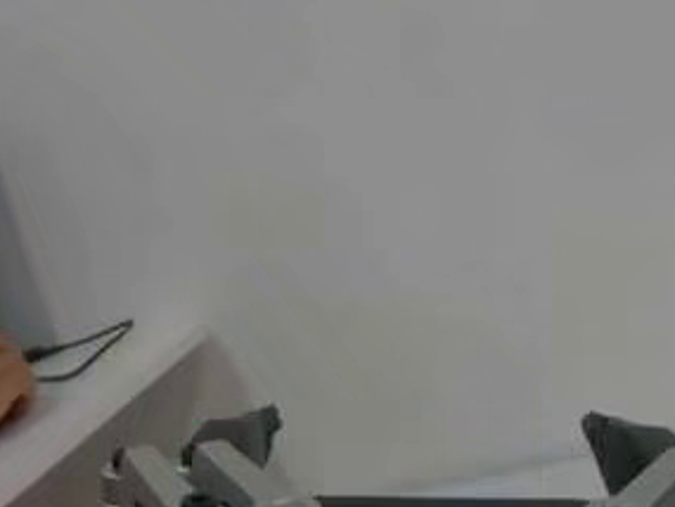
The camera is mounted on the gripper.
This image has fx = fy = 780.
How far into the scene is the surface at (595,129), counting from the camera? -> ~25.3 inches.
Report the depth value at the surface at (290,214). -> ~28.2 inches.
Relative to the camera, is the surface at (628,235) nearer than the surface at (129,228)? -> Yes.
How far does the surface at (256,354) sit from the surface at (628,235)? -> ~14.1 inches.
